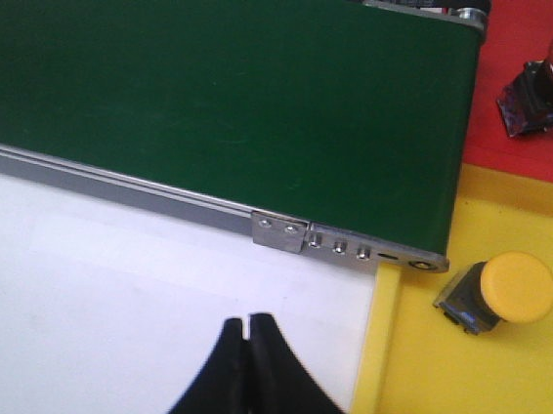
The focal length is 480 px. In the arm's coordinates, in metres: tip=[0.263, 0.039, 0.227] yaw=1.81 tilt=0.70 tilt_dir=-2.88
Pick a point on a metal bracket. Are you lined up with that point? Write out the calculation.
Metal bracket: at (277, 231)
Spot straight below the gripper: (261, 380)
Error right in the picture ≈ 0.012 m
Error up in the picture ≈ 0.084 m
Picture right, in the arm's axes = (cos(yaw), sin(yaw)) = (cos(1.81), sin(1.81)) = (-0.237, 0.972)
Picture up, in the arm's axes = (-sin(yaw), cos(yaw)) = (-0.972, -0.237)
Move = error right × picture right + error up × picture up = 0.012 × (-0.237, 0.972) + 0.084 × (-0.972, -0.237) = (-0.084, -0.008) m
New position = tip + move = (0.263, 0.039) + (-0.084, -0.008) = (0.179, 0.031) m
Length of the move = √((-0.084)² + (-0.008)²) = 0.084 m
Lined up (within 0.02 m)? 0.084 ≥ 0.02, so no
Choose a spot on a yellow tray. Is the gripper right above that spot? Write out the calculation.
Yellow tray: at (450, 397)
Spot straight below the gripper: (261, 380)
Error right in the picture ≈ 0.120 m
Error up in the picture ≈ -0.012 m
Picture right, in the arm's axes = (cos(yaw), sin(yaw)) = (cos(1.81), sin(1.81)) = (-0.237, 0.972)
Picture up, in the arm's axes = (-sin(yaw), cos(yaw)) = (-0.972, -0.237)
Move = error right × picture right + error up × picture up = 0.120 × (-0.237, 0.972) + (-0.012) × (-0.972, -0.237) = (-0.017, 0.119) m
New position = tip + move = (0.263, 0.039) + (-0.017, 0.119) = (0.246, 0.158) m
Length of the move = √((-0.017)² + 0.119²) = 0.120 m
Lined up (within 0.02 m)? 0.120 ≥ 0.02, so no
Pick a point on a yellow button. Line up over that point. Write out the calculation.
Yellow button: at (518, 287)
Spot straight below the gripper: (261, 380)
Error right in the picture ≈ 0.135 m
Error up in the picture ≈ 0.042 m
Picture right, in the arm's axes = (cos(yaw), sin(yaw)) = (cos(1.81), sin(1.81)) = (-0.237, 0.972)
Picture up, in the arm's axes = (-sin(yaw), cos(yaw)) = (-0.972, -0.237)
Move = error right × picture right + error up × picture up = 0.135 × (-0.237, 0.972) + 0.042 × (-0.972, -0.237) = (-0.073, 0.121) m
New position = tip + move = (0.263, 0.039) + (-0.073, 0.121) = (0.190, 0.160) m
Length of the move = √((-0.073)² + 0.121²) = 0.141 m
Already lined up (within 0.02 m)? 0.141 ≥ 0.02, so no
